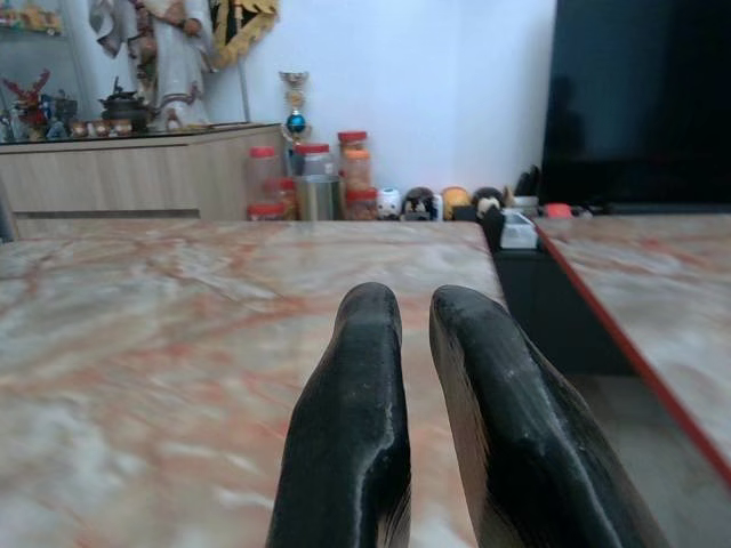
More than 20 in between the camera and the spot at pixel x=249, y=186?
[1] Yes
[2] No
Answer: [1]
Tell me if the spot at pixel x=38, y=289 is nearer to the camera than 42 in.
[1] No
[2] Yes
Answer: [2]
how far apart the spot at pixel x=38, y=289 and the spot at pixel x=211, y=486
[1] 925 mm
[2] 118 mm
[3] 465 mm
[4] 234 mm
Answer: [3]
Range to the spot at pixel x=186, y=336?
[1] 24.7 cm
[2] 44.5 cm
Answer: [2]
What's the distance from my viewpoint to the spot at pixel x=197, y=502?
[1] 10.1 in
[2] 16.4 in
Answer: [1]
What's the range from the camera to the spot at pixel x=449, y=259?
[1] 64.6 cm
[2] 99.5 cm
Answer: [1]
